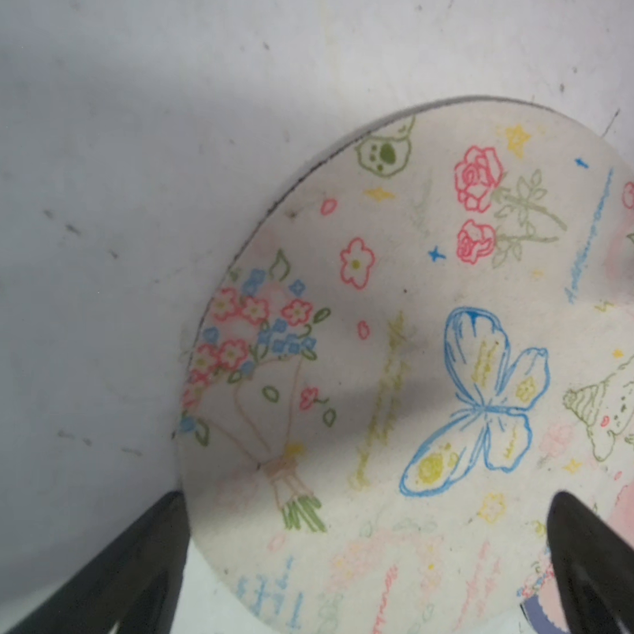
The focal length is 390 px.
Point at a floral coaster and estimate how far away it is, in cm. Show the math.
Location: (427, 342)
Edge pixels: (220, 575), (632, 173)
Size in the image = √((632 − 220)² + (575 − 173)²) = 576 px
Real size ≈ 16.7 cm
Depth = focal length × real size / size in the image = 390 × 16.7 / 576 = 11.3 cm
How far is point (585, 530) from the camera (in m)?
0.080
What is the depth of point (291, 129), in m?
0.085
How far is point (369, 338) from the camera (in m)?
0.104
